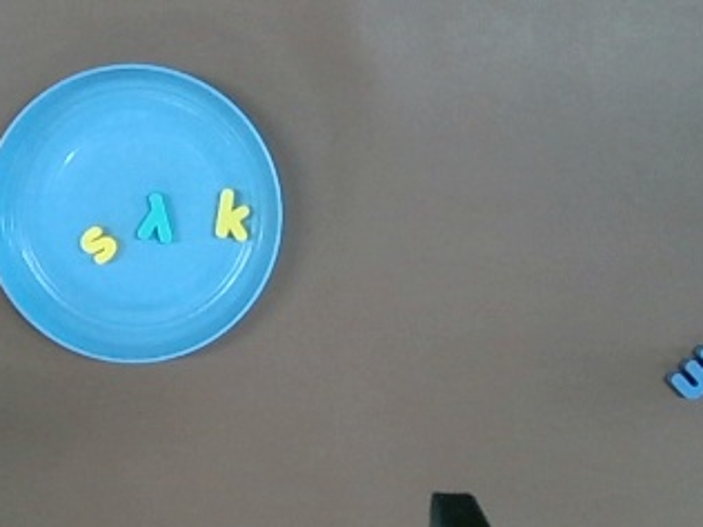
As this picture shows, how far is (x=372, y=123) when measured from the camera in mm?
586

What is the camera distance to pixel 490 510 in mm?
642

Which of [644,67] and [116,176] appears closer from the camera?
[116,176]

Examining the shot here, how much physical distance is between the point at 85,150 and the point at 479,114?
267 mm

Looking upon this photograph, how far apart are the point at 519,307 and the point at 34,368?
1.110 ft

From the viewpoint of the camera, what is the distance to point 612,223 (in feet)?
2.03

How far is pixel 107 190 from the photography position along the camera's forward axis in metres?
0.56

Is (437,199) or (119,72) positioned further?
(437,199)

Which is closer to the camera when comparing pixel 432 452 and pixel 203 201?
pixel 203 201

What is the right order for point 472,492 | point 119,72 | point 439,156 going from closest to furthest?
point 119,72 < point 439,156 < point 472,492

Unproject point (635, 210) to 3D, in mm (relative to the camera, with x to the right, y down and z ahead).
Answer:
(191, -38, 619)

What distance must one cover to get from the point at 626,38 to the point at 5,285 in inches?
17.61

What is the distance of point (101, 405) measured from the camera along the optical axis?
23.38 inches

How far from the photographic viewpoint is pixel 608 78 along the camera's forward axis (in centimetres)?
60.1

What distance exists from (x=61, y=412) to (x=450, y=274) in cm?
28.7

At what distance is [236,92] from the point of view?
1.872 feet

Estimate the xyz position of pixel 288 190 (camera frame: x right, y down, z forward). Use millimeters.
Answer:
(-44, -51, 586)

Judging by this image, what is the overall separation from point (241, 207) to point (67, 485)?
23.3cm

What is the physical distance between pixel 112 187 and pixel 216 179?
0.07 metres

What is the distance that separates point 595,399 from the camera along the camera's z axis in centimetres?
63.8

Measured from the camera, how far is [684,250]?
2.059ft

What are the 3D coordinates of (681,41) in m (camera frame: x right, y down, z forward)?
(0.220, -0.151, 0.603)

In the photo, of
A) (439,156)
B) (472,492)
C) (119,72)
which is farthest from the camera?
(472,492)
